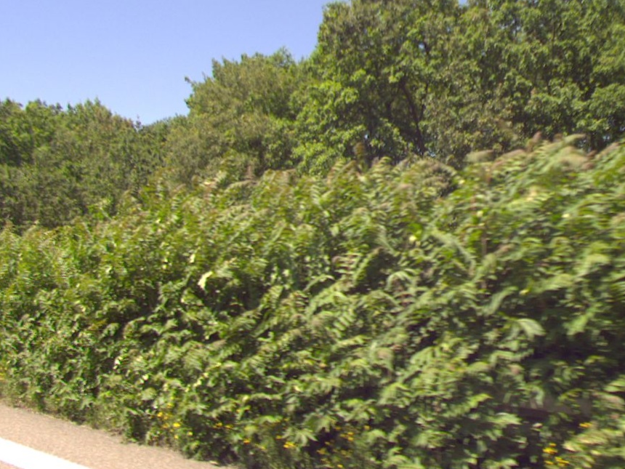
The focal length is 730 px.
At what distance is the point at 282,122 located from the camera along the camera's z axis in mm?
49837

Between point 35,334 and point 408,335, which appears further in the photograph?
point 35,334

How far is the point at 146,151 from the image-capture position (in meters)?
69.5

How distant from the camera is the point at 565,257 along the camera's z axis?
15.9 ft

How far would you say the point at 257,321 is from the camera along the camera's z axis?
599 cm

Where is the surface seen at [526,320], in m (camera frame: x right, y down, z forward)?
(1.36, 0.53, 4.49)

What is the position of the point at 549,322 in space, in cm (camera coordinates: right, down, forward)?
(146, 53, 434)

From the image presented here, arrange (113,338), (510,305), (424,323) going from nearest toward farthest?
(510,305) < (424,323) < (113,338)

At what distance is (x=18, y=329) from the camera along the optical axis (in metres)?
8.79

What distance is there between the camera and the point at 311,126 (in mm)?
48138

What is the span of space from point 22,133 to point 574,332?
8643 cm

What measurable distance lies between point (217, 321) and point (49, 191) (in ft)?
220

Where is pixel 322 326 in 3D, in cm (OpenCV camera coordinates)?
(8, 63, 508)

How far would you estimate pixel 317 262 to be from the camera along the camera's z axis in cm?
634

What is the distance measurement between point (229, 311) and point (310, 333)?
95 cm

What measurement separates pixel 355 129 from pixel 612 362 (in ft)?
125

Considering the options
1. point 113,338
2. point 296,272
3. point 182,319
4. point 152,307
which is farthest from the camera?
point 113,338

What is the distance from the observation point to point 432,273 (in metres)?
5.76

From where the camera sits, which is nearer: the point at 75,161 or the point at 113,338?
the point at 113,338

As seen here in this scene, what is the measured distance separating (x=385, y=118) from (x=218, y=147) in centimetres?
1371

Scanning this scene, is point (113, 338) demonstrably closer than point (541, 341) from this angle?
No

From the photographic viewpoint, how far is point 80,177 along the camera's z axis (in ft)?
234

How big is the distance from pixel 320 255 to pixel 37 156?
8119 centimetres
